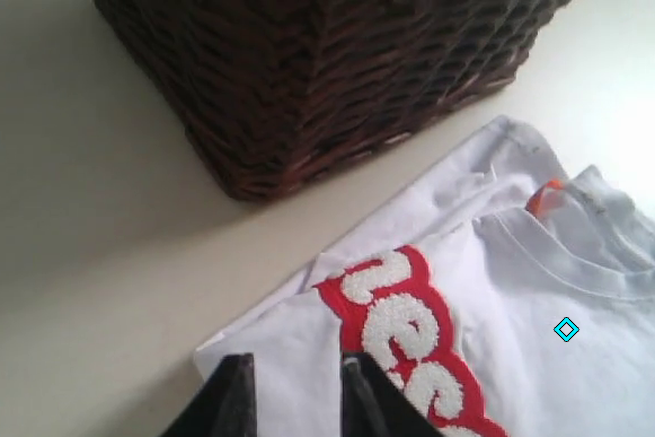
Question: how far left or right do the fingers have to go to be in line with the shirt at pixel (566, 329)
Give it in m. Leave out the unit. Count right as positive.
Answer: +0.172

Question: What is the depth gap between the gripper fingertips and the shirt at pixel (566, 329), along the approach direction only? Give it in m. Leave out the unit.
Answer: 0.214

